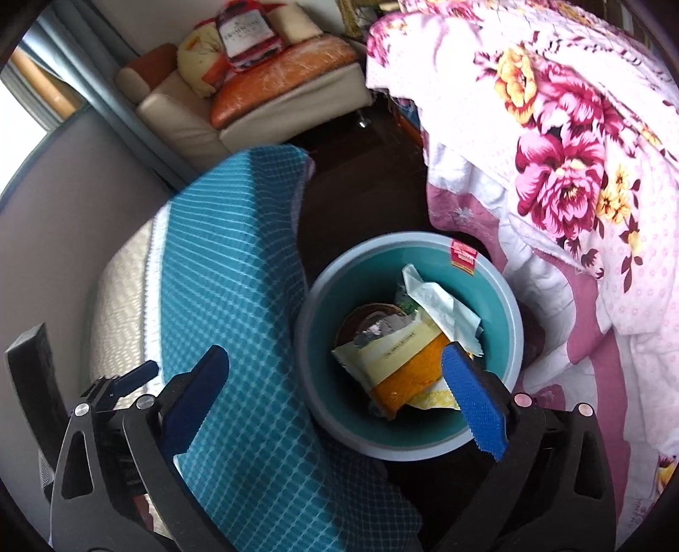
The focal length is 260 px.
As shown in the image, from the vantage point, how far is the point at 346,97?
889 millimetres

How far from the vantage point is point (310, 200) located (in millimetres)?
1043

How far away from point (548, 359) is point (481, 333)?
104 mm

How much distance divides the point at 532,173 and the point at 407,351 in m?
0.24

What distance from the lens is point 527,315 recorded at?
0.33 metres

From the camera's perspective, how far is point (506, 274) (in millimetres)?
316

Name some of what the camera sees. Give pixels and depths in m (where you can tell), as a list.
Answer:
- pink floral quilt (551, 169)
- cloth-covered table (237, 276): 0.271 m
- orange cushion (272, 84): 0.790 m
- white tissue (438, 302): 0.300 m
- round teal bin (488, 323): 0.273 m

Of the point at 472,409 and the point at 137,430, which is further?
the point at 472,409

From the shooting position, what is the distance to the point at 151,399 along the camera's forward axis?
0.06 metres

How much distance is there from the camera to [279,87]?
0.79m

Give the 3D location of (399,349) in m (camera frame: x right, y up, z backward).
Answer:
(0.072, -0.084, -0.280)

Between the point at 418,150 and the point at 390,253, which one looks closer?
the point at 390,253

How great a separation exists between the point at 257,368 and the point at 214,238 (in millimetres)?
190

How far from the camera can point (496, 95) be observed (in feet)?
0.67

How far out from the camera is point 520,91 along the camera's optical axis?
17.0 cm

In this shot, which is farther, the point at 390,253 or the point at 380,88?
the point at 380,88

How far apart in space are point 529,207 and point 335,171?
956 millimetres

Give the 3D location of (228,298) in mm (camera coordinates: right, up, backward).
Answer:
(-116, -27, -266)
